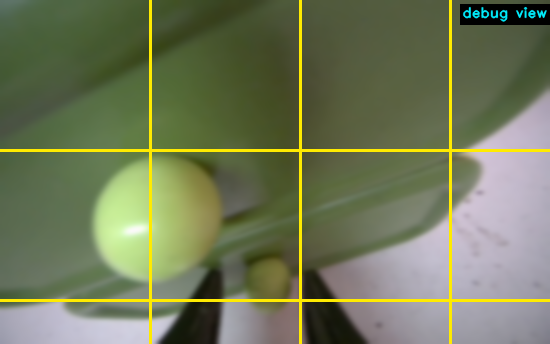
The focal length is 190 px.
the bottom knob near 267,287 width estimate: 2 cm
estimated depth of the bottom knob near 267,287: 9 cm
